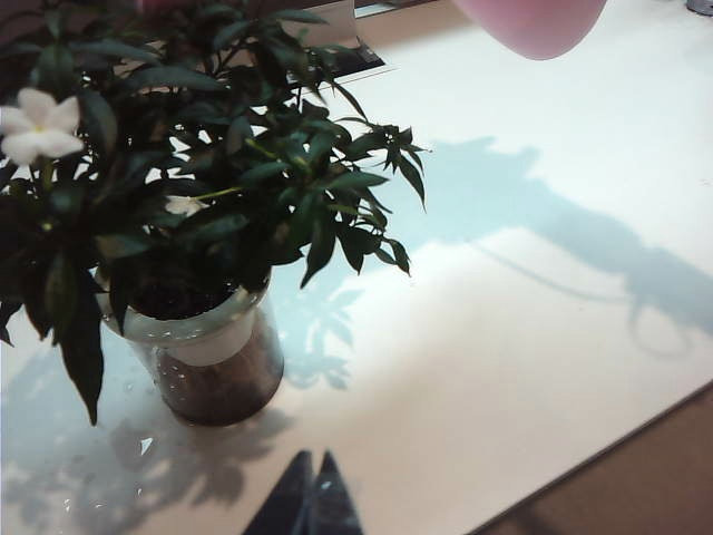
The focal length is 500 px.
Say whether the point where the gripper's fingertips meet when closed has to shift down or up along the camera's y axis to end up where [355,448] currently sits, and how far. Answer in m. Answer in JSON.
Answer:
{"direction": "down", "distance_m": 0.102}

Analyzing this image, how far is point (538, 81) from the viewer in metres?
0.726

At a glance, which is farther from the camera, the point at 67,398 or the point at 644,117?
the point at 644,117

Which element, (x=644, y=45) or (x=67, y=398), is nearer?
(x=67, y=398)

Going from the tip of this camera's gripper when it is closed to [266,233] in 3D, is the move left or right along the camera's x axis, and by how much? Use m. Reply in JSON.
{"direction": "left", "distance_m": 0.025}

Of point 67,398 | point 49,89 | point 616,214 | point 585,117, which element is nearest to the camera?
point 49,89

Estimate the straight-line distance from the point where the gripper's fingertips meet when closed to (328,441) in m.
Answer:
0.320

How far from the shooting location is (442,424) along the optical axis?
40.8cm

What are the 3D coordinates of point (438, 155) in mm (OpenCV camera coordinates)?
(89, -140, 623)

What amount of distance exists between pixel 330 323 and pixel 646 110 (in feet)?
1.750

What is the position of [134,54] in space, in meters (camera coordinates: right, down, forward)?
(-0.076, -0.071, 0.167)

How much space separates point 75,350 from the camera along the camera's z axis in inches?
5.56

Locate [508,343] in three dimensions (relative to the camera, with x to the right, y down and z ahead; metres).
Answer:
(0.128, 0.067, 0.455)

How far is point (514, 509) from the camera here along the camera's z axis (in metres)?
0.372

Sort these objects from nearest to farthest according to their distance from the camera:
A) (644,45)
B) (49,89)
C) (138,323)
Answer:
(49,89) → (138,323) → (644,45)

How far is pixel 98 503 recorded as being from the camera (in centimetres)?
36.8

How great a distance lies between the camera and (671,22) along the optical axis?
0.849 meters

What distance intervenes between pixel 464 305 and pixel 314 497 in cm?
40.2

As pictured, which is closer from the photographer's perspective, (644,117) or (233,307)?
(233,307)

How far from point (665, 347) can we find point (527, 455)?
17.2cm

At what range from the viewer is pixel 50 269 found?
13.1 cm

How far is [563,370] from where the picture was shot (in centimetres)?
43.9

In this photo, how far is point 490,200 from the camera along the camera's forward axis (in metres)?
0.572

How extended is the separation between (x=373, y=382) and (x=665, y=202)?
1.306 ft

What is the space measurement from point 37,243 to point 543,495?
37.3 centimetres

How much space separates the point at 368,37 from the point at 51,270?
77.2 cm

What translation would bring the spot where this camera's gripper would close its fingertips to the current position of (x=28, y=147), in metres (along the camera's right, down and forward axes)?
(-0.061, -0.063, 0.011)
